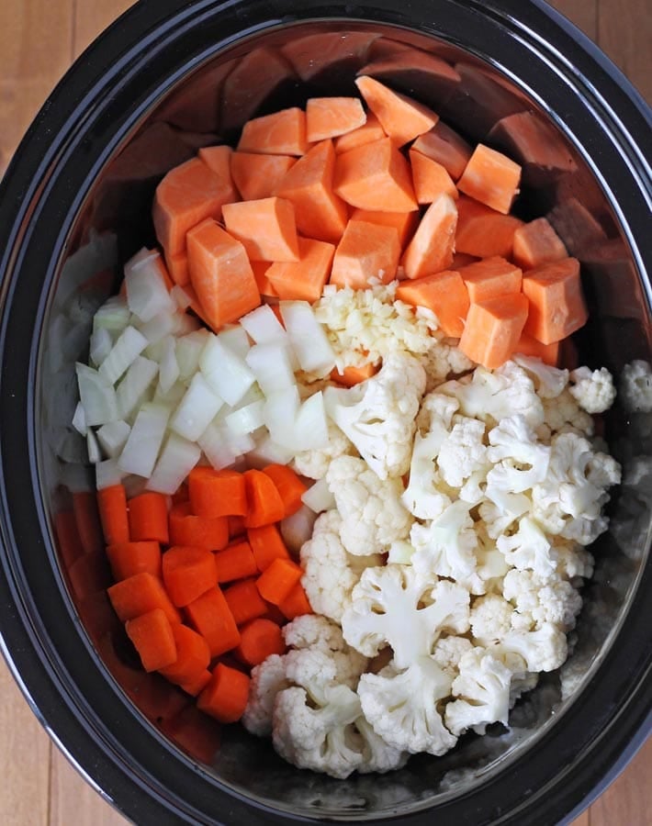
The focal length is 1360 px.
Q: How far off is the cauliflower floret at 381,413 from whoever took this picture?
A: about 49.2 centimetres
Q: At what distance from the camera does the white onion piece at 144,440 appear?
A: about 50.7 centimetres
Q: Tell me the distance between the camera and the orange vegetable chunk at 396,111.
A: about 51.6 centimetres
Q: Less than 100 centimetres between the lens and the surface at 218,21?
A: yes
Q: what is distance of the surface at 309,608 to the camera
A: about 51.5 centimetres
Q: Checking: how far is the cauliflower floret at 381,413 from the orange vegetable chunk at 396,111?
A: about 11.8 centimetres
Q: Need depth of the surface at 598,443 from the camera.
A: about 51.2 centimetres
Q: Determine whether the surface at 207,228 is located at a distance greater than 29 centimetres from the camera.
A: yes
